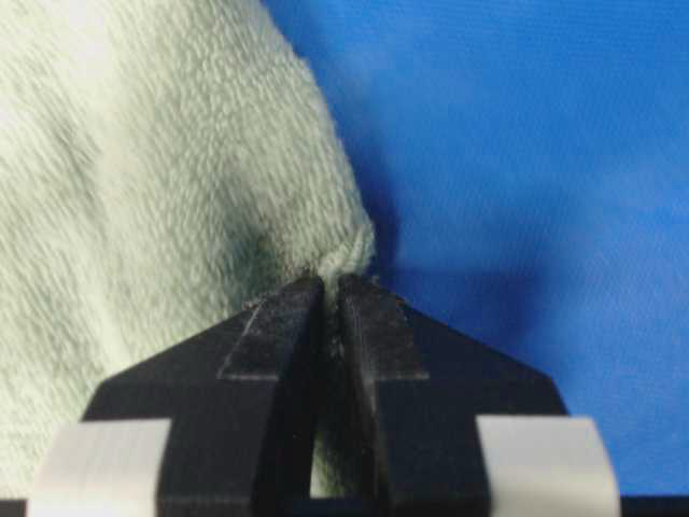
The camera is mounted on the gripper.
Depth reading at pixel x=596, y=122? 0.153 m
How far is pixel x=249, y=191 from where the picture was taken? 0.152 m
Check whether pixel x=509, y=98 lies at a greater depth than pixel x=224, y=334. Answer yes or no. Yes
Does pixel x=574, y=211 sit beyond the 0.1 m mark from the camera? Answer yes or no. Yes
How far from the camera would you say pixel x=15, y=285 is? 0.162 m
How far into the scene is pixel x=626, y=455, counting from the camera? 0.162 m
